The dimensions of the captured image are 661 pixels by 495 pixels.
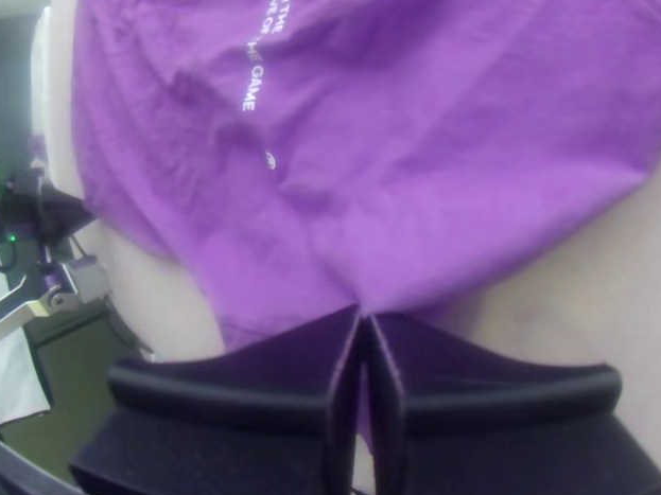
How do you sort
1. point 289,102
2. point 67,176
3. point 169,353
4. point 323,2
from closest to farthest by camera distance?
point 323,2 → point 289,102 → point 169,353 → point 67,176

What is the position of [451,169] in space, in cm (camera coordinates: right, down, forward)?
(4.3, -2.8, 12.3)

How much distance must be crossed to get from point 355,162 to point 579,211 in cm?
8.7

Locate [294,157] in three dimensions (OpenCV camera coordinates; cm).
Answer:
(-1.6, -3.9, 15.5)

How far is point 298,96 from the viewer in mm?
148

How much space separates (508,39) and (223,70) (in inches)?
5.40

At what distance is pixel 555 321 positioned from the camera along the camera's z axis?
133 millimetres

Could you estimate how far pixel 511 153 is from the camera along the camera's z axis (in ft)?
0.36

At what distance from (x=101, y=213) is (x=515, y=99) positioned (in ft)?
1.42

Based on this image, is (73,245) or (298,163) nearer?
(298,163)

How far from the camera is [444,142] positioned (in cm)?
12.3

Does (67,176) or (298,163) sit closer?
(298,163)

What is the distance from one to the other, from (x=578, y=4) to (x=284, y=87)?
126 mm

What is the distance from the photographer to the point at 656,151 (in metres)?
0.08

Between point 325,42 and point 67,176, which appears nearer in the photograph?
point 325,42

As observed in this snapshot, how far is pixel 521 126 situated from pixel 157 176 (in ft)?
0.83

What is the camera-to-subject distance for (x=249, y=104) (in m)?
0.16

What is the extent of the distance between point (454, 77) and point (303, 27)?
2.72 inches

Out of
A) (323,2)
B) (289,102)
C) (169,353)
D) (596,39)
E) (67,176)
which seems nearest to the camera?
(596,39)

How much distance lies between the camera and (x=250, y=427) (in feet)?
0.13

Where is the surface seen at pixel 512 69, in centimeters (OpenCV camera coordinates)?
(6.2, -6.1, 10.2)

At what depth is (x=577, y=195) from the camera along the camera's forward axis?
9.8 centimetres

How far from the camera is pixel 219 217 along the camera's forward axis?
217 mm
